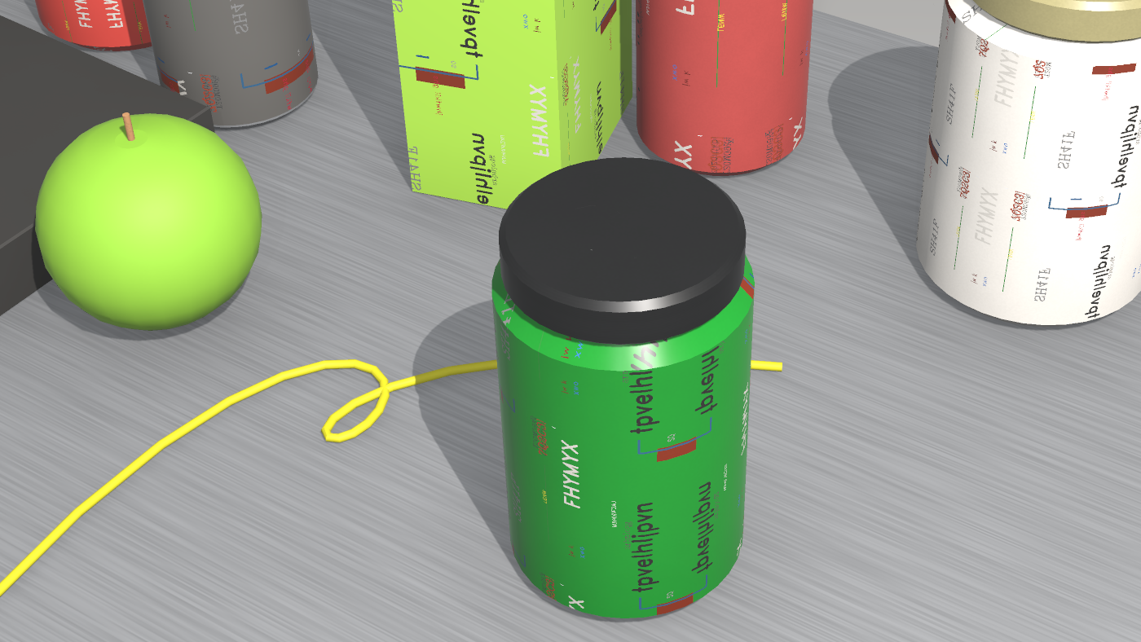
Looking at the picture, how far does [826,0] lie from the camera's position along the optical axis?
2531 millimetres

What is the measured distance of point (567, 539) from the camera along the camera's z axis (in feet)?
1.792

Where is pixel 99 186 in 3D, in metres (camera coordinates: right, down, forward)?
(-0.160, -0.046, 0.632)

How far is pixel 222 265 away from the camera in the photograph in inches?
25.52

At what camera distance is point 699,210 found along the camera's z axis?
51.5 centimetres

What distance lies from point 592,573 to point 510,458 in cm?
4.2

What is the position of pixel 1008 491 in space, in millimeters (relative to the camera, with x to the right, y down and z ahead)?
(142, 56, 606)

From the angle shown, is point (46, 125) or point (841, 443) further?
point (46, 125)

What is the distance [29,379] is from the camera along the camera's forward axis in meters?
0.661

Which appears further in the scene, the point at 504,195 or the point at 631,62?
the point at 631,62

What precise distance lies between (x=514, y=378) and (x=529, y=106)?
19.4cm

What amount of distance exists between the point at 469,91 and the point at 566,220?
0.636 ft

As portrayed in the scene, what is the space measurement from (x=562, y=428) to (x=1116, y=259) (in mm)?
235

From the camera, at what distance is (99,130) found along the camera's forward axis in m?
0.652

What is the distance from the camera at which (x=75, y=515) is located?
0.606 meters

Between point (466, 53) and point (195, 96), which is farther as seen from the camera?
point (195, 96)

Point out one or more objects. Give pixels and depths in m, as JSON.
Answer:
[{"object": "jar", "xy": [624, 384], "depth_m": 0.499}]

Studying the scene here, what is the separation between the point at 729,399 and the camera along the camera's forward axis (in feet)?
1.716
